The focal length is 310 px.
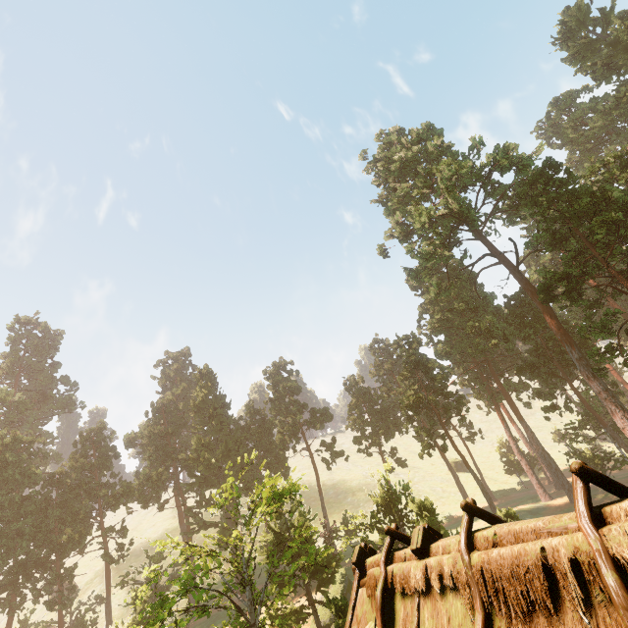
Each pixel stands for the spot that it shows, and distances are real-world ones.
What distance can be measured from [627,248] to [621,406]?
1338 centimetres

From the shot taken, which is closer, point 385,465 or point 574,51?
point 385,465

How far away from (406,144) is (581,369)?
3288cm

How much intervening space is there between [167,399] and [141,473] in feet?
42.6

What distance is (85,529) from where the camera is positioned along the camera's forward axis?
4147cm

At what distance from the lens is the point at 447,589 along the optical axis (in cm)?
425

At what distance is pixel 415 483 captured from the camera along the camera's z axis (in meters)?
65.2

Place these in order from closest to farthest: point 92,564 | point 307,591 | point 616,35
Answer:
point 307,591 → point 616,35 → point 92,564

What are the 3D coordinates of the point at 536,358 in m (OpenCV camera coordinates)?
(28.16, 5.66, 39.78)

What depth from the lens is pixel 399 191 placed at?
134ft

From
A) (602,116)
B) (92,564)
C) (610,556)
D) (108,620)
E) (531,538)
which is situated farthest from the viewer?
(92,564)

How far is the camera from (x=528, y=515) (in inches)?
1364

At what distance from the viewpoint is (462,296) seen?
43.5 meters

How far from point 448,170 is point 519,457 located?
1444 inches

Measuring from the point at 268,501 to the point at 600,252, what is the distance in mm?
33796

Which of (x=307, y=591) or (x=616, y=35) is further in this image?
(x=616, y=35)

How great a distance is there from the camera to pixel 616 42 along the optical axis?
50250 millimetres

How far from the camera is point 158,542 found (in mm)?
17203

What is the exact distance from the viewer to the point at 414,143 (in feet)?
136

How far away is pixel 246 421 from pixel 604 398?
149 feet

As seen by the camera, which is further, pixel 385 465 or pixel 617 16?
pixel 617 16

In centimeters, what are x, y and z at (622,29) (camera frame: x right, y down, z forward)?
(4886, -4498, 4972)

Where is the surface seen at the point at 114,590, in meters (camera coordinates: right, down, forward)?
(-35.99, 49.78, 56.59)
